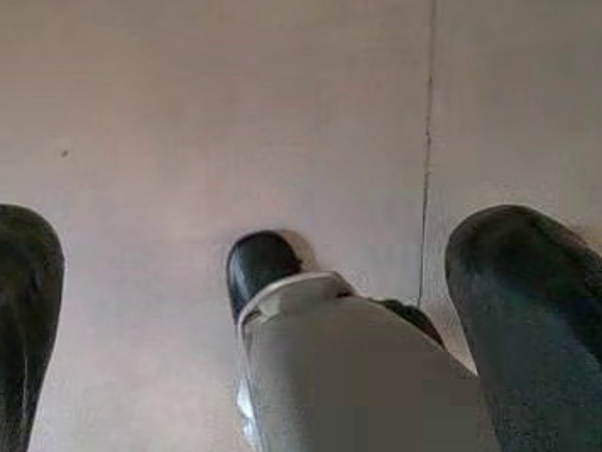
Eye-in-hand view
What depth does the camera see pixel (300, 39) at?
I'd say 24.0 inches.
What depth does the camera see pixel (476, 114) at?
I'd say 25.1 inches.
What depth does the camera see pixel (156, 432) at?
I'd say 24.9 inches.
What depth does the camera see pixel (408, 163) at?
I'd say 25.0 inches.
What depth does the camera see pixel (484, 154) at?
I'd say 25.3 inches.
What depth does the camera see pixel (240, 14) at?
I'd say 23.7 inches.
